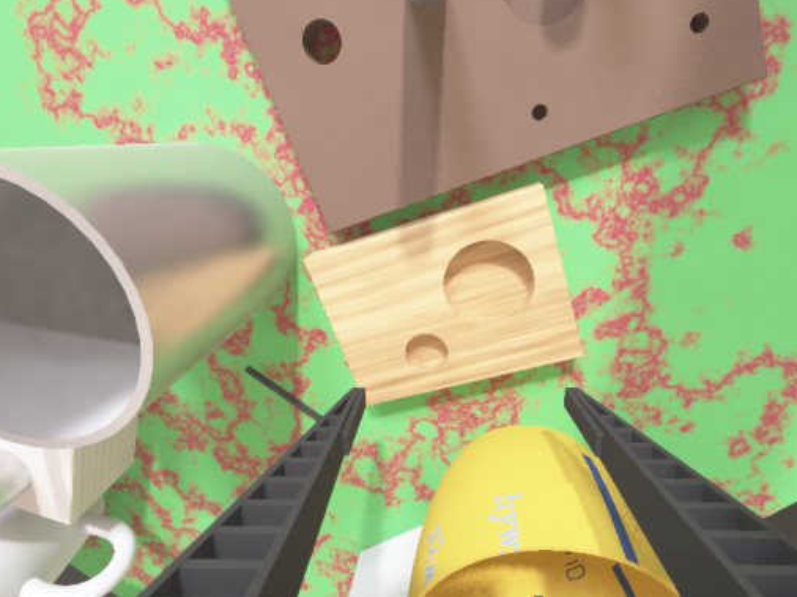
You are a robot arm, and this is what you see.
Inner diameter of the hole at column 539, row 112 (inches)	0.2
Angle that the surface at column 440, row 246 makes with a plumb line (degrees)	90
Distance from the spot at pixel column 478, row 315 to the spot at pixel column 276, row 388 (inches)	4.1
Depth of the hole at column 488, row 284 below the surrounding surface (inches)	0.4
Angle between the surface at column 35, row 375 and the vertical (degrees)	0
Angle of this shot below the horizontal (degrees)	67
